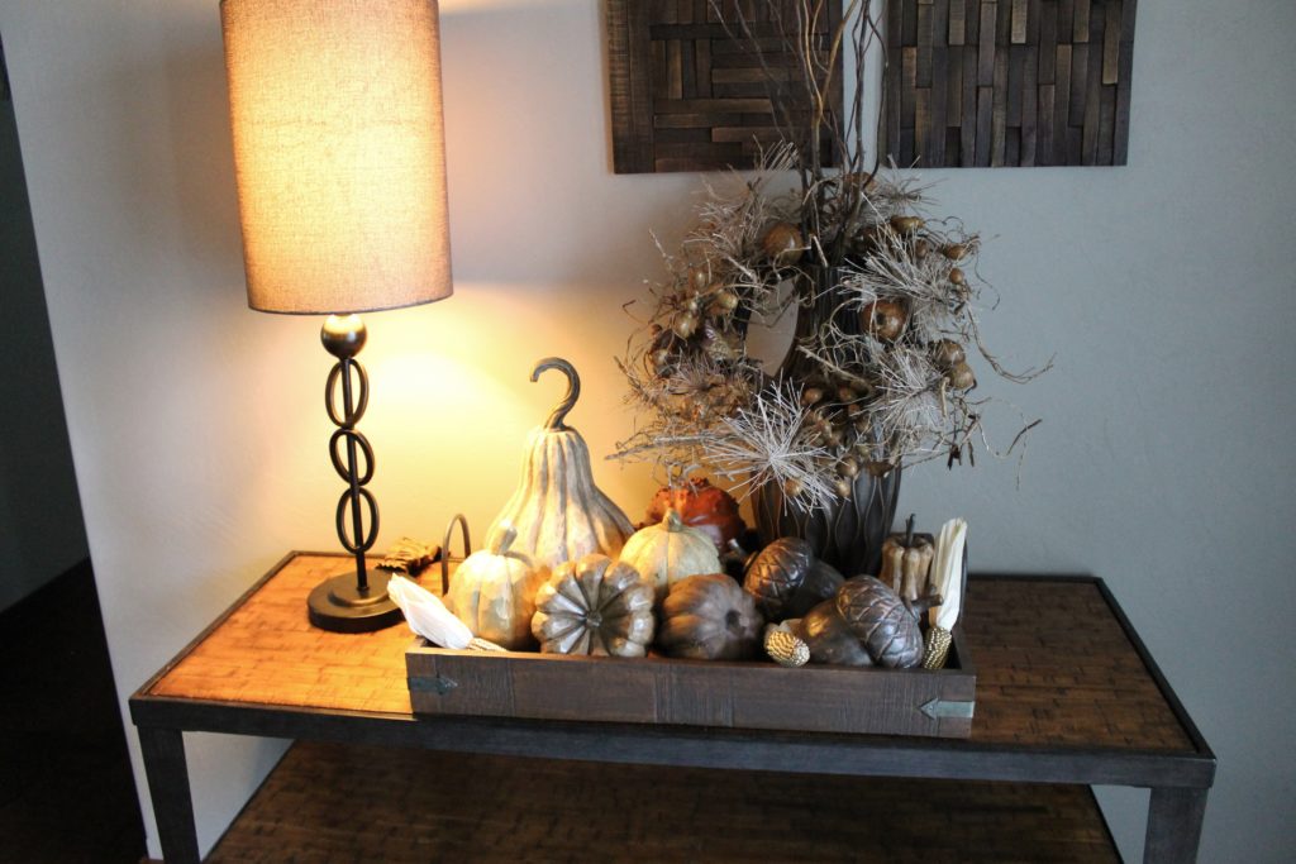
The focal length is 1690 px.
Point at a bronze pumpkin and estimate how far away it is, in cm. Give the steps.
Position in the image: (710, 619)
Edges: (661, 611), (763, 628)
Span in the image = √((763 − 661)² + (628 − 611)²) = 103 px
Actual span ≈ 12.0 cm
Depth = focal length × actual span ÷ span in the image = 1690 × 12.0 ÷ 103 = 196.9 cm
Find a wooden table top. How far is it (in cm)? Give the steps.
Position in the image: (1003, 624)
Edges: (185, 654), (1149, 678)
Span in the image = √((1149 − 185)² + (678 − 654)²) = 964 px
Actual span ≈ 121.0 cm
Depth = focal length × actual span ÷ span in the image = 1690 × 121.0 ÷ 964 = 212.1 cm
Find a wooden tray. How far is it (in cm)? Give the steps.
Position in the image: (697, 693)
Edges: (410, 682), (973, 701)
Span in the image = √((973 − 410)² + (701 − 682)²) = 563 px
Actual span ≈ 65.0 cm
Depth = focal length × actual span ÷ span in the image = 1690 × 65.0 ÷ 563 = 195.1 cm
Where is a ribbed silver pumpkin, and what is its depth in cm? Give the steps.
Position in the image: (561, 490)
Edges: (548, 358), (570, 559)
Span in the image = √((570 − 548)² + (559 − 358)²) = 202 px
Actual span ≈ 25.6 cm
Depth = focal length × actual span ÷ span in the image = 1690 × 25.6 ÷ 202 = 214.2 cm
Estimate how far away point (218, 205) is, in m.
2.42
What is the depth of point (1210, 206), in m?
2.23
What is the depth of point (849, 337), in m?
1.99
